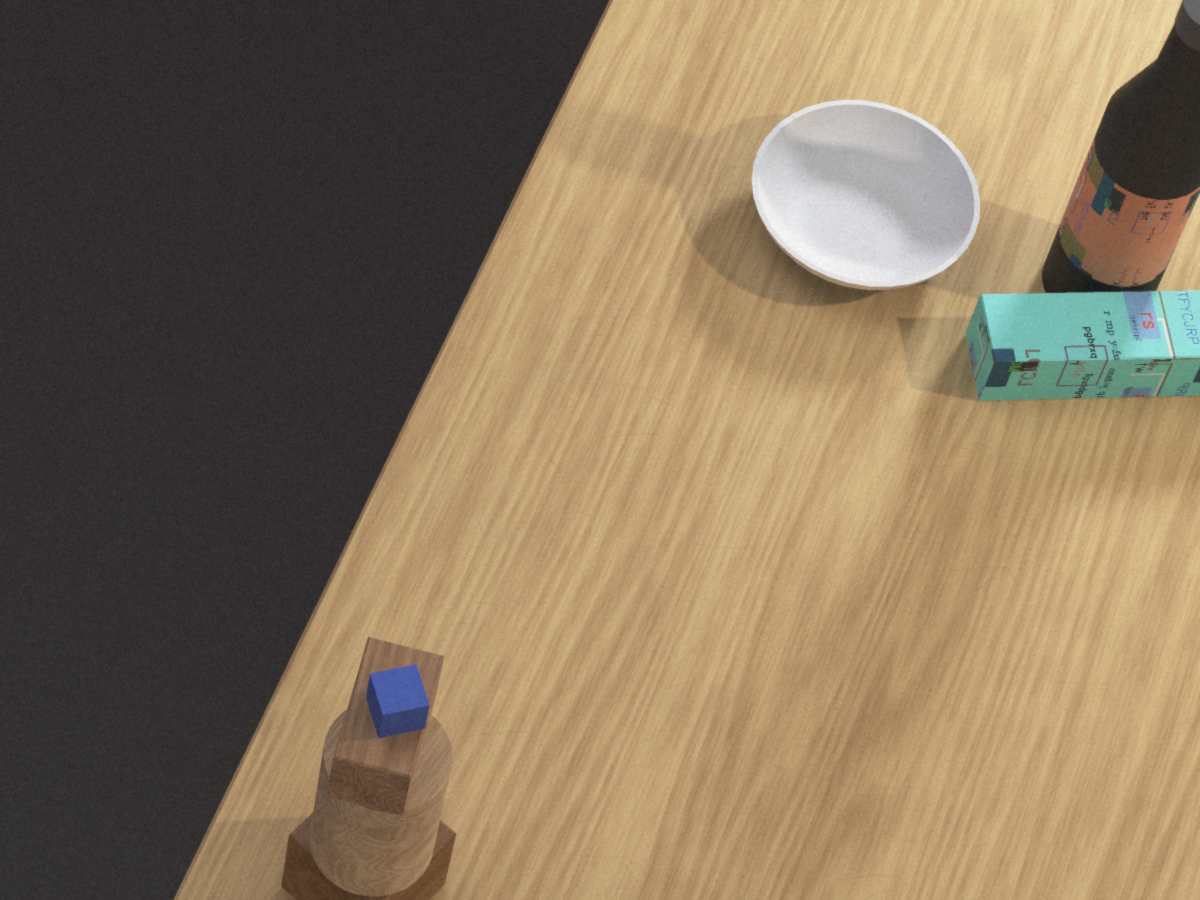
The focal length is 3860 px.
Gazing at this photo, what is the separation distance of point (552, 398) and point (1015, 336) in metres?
0.239

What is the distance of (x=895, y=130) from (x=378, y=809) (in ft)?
1.867

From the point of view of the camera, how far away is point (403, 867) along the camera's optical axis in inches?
67.48

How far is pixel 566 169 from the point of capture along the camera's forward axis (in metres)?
2.037

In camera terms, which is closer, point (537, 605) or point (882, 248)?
point (537, 605)

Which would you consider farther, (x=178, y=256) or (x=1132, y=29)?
(x=178, y=256)

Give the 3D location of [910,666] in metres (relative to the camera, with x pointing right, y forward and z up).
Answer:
(0.153, 1.899, -0.107)

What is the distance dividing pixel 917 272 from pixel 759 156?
10.3cm

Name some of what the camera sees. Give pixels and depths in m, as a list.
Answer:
- bowl (865,194): 2.050 m
- block (359,745): 1.638 m

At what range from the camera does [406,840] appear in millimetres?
1691

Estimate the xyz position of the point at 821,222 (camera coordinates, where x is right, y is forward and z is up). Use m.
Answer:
(0.117, 2.036, 0.120)

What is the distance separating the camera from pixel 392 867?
1710mm

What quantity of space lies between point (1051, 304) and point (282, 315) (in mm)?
1212

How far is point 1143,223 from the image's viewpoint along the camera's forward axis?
1949mm

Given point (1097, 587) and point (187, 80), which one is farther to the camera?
point (187, 80)

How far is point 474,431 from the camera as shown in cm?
193.9

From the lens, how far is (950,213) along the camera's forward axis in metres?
2.037

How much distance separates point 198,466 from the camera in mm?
3007
